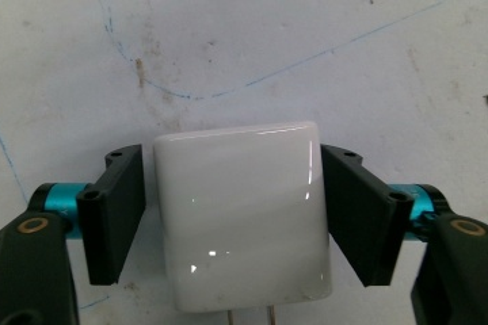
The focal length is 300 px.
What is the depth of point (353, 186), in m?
0.072
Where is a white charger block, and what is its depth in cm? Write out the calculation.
Pixel: (240, 174)
Opposite edges: (235, 129), (252, 307)
Apparent span = √((252 - 235)² + (307 - 129)²) = 179 px
True span ≈ 4.8 cm
Distance from the camera = focal length · true span / apparent span = 300 · 4.8 / 179 = 8.0 cm
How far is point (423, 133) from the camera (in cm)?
10.5
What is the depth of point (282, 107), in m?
0.105
